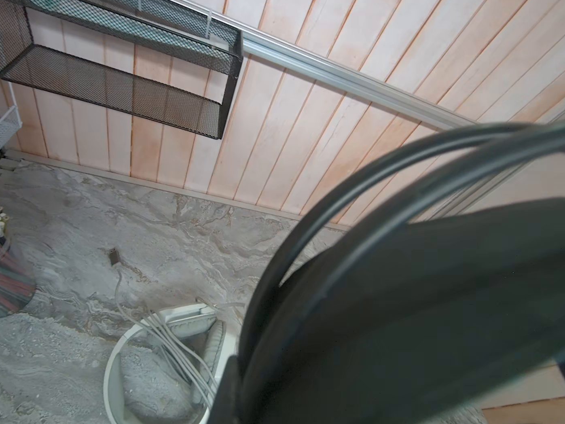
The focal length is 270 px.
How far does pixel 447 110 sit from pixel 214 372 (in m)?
0.67

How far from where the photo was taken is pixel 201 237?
2.048 ft

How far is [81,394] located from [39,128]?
51.8 cm

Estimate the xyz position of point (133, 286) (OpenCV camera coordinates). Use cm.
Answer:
(-29.0, 13.6, 49.4)

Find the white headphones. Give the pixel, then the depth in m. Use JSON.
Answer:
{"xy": [157, 367], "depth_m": 0.438}

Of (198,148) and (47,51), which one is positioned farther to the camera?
(198,148)

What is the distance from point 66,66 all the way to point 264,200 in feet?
1.71

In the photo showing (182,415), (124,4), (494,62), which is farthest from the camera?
(494,62)

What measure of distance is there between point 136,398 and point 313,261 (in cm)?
48.3

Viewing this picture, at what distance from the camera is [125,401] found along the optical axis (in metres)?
0.39

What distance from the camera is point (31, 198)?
0.50 metres

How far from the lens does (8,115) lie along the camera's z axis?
0.39 metres

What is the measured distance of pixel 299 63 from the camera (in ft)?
1.65

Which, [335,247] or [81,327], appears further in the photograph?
[81,327]

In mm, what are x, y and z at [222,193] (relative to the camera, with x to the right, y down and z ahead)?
(-173, -47, 750)

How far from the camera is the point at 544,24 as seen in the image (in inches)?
22.04

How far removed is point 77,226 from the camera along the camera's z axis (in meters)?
0.51

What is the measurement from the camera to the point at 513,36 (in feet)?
1.86
